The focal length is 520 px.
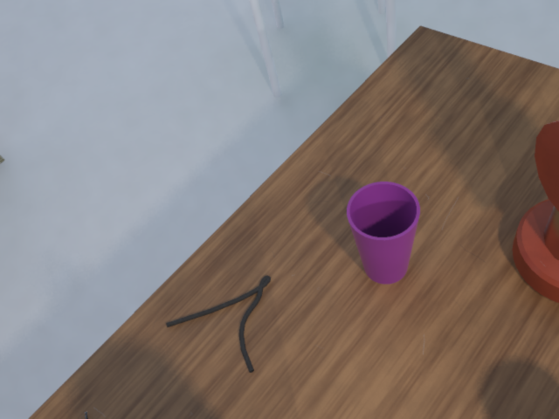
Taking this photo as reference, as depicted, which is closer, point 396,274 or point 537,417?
point 537,417

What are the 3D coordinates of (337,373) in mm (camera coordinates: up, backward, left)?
(-164, -523, -58)

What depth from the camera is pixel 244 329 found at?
570 mm

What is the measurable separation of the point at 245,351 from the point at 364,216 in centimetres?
18.8

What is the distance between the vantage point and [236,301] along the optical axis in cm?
58.7

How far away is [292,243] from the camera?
62.3cm

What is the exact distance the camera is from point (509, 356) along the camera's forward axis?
1.645 feet

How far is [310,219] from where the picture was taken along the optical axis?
2.096 feet

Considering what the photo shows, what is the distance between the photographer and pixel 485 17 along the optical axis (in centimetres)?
179.6

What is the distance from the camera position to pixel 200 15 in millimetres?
2138

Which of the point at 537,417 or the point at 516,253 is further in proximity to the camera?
the point at 516,253

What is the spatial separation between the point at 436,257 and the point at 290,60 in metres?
1.412

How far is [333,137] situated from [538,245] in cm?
29.7

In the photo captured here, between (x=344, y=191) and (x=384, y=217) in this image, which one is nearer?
(x=384, y=217)

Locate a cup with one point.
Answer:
(383,220)

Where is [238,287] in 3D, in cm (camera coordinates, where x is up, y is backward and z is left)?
(-9.0, -60.2, 4.7)

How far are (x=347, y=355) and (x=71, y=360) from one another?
1.016 meters

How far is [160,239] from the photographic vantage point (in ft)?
4.904
